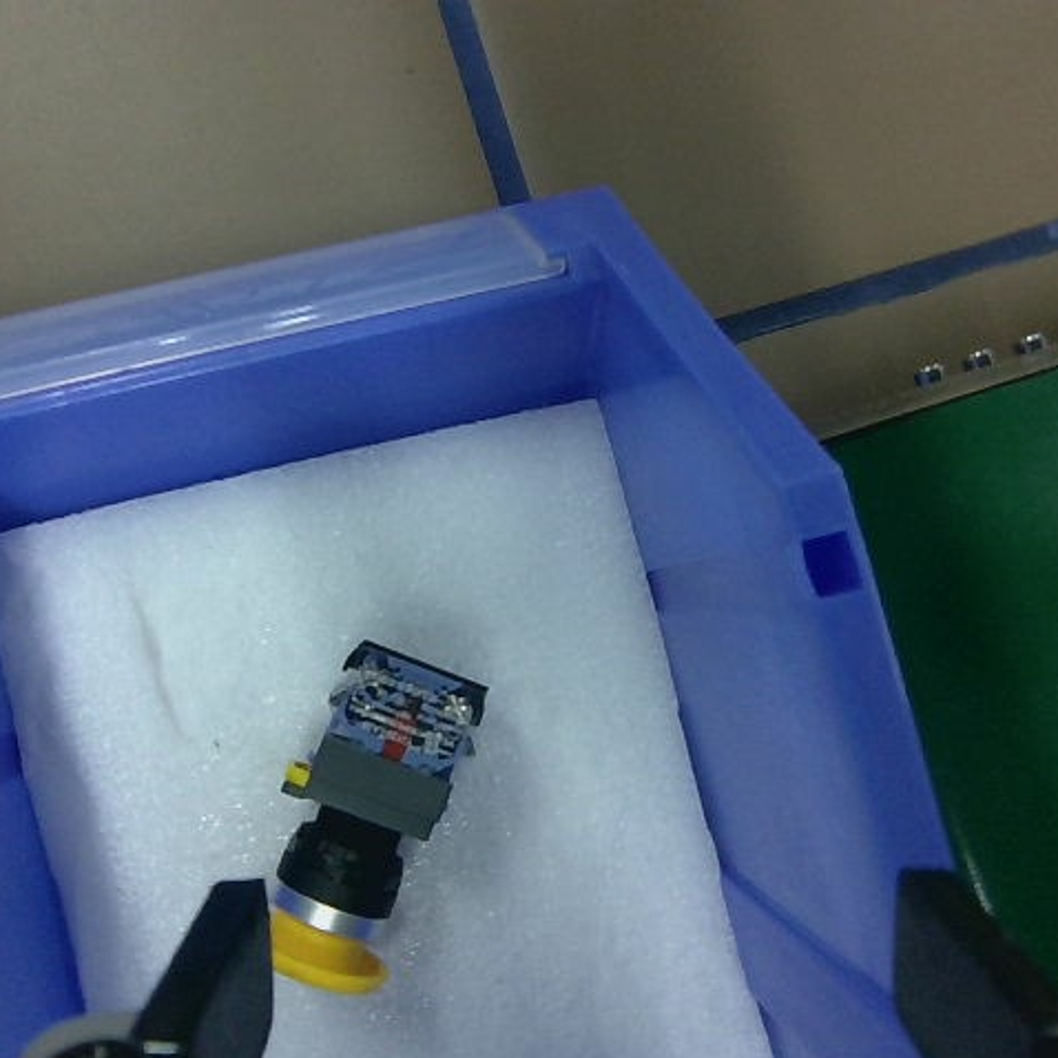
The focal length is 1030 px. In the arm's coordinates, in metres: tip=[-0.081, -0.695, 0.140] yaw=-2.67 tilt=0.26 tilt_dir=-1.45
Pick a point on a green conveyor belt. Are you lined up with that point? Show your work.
Green conveyor belt: at (1028, 510)
Spot straight below the gripper: (509, 808)
Offset right in the image ~ 0.124 m
Offset up in the image ~ 0.072 m
Image right, in the arm's axes = (cos(yaw), sin(yaw)) = (cos(-2.67), sin(-2.67)) = (-0.891, -0.454)
Image up, in the arm's axes = (-sin(yaw), cos(yaw)) = (0.454, -0.891)
Move = offset right * image right + offset up * image up = 0.124 * (-0.891, -0.454) + 0.072 * (0.454, -0.891) = (-0.078, -0.120) m
Goal = tip + move = (-0.081, -0.695) + (-0.078, -0.120) = (-0.159, -0.815) m
Distance to move = sqrt((-0.078)**2 + (-0.120)**2) = 0.143 m
Lined up (within 0.02 m)? 0.143 >= 0.02, so no
